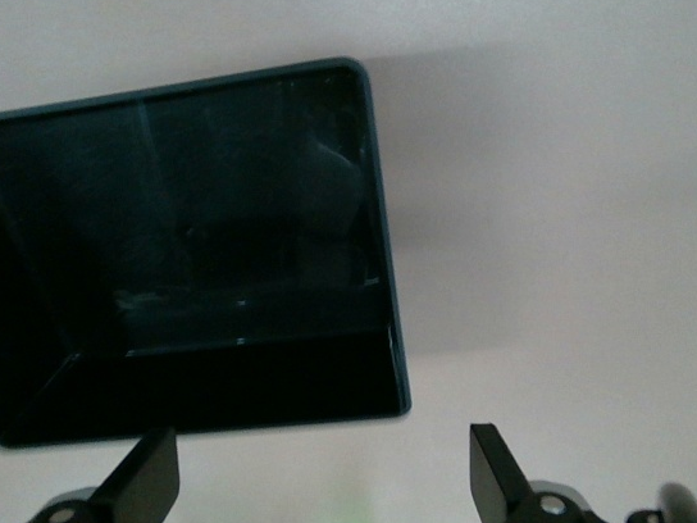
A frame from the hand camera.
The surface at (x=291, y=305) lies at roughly 42.2 centimetres from the camera.
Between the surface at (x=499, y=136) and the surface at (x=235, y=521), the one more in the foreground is the surface at (x=499, y=136).
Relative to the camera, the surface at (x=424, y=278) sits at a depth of 41.8 centimetres.
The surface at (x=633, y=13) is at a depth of 32.0 centimetres.
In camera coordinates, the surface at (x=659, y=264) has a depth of 39.8 centimetres.
